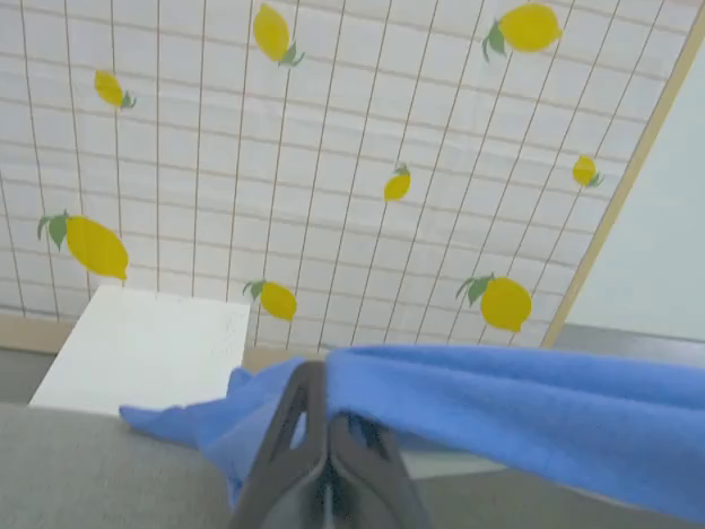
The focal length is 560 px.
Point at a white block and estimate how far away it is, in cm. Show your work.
Position in the image: (144, 348)
Edge pixels: (65, 343), (235, 367)
Size in the image = sqrt((235 - 65)^2 + (367 - 343)^2) = 172 px
True size: about 21.6 cm
Distance = focal length * true size / size in the image = 560 * 21.6 / 172 = 70.3 cm
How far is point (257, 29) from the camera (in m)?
0.614
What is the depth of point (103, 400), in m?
0.631
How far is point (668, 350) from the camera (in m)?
1.060
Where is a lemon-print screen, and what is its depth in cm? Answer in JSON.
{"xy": [149, 123], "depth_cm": 67.2}
